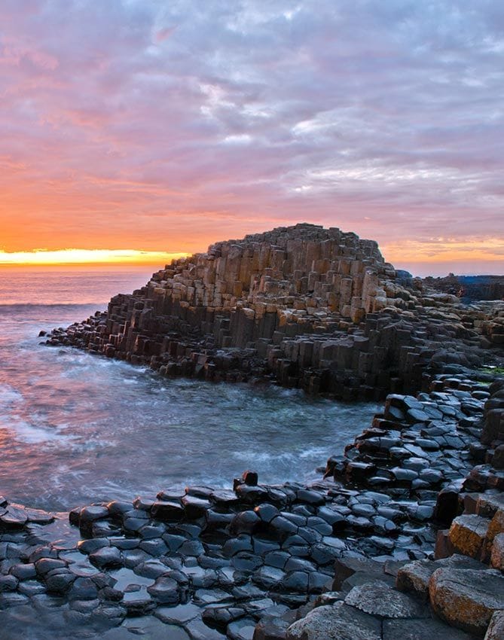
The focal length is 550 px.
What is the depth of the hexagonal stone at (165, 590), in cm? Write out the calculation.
Edges: (147, 591), (179, 591)
Physical size ~ 33.7 cm
Size in the image = 179 - 147 = 32 px
Distance from the camera = focal length * physical size / size in the image = 550 * 33.7 / 32 = 579.2 cm
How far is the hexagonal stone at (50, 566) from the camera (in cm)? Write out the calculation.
Edges: (36, 573), (64, 561)
Physical size ~ 33.7 cm
Size in the image = sqrt((64 - 36)**2 + (573 - 561)**2) = 30 px
Distance from the camera = focal length * physical size / size in the image = 550 * 33.7 / 30 = 617.8 cm
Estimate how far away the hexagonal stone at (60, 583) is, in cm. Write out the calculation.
Edges: (45, 578), (75, 578)
Physical size ~ 31.8 cm
Size in the image = 75 - 45 = 30 px
Distance from the camera = focal length * physical size / size in the image = 550 * 31.8 / 30 = 583.0 cm
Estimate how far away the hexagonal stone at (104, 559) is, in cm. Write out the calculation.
Edges: (89, 558), (122, 557)
Physical size ~ 39.2 cm
Size in the image = sqrt((122 - 89)**2 + (558 - 557)**2) = 33 px
Distance from the camera = focal length * physical size / size in the image = 550 * 39.2 / 33 = 653.3 cm
